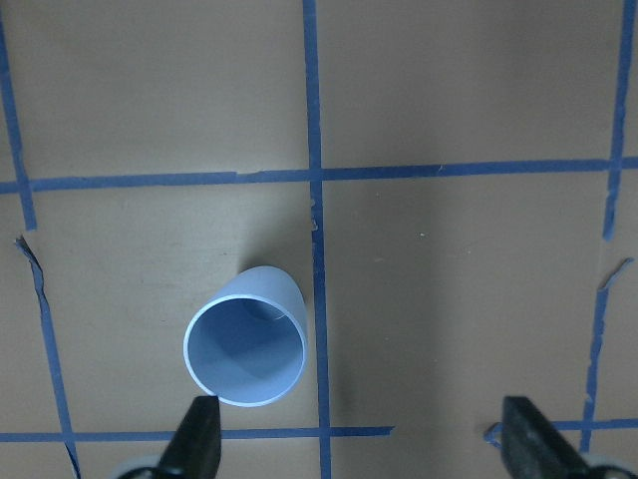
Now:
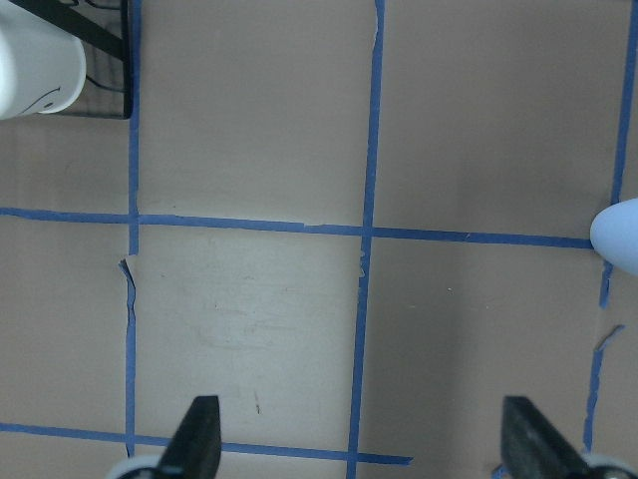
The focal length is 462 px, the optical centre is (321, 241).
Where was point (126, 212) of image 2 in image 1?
[12, 178]
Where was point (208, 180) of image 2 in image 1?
[108, 126]
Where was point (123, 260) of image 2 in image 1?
[19, 238]
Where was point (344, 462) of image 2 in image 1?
[316, 439]
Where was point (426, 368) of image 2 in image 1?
[400, 329]
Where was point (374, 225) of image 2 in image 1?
[323, 166]
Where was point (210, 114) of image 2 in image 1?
[96, 38]
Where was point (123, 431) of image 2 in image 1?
[58, 430]
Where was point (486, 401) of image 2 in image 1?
[473, 359]
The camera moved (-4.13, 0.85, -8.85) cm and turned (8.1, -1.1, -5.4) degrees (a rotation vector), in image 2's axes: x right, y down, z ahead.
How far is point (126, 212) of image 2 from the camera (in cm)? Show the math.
Same point in image 1: (12, 178)
Lens distortion: small
Corrected for the turn = (12, 178) rotated by (-8.1, 1.1, 5.4) degrees = (33, 216)
Parallax in x = 33 - 126 = -93 px
Pixels from centre = 33 - 321 = -288 px
Depth = (focal length × move right - pixels from centre × move ahead) / parallax = (462 × (-4.13) - (-288) × (-8.85)) / (-93) = (-1908.06 - 2548.8) / (-93) = -4456.86 / (-93) = 47.9 cm
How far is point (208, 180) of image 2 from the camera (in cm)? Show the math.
Same point in image 1: (108, 126)
Lens distortion: small
Corrected for the turn = (108, 126) rotated by (-8.1, 1.1, 5.4) degrees = (133, 176)
Parallax in x = 133 - 208 = -75 px
Pixels from centre = 133 - 321 = -188 px
Depth = (focal length × move right - pixels from centre × move ahead) / parallax = (462 × (-4.13) - (-188) × (-8.85)) / (-75) = (-1908.06 - 1663.8) / (-75) = -3571.86 / (-75) = 47.6 cm
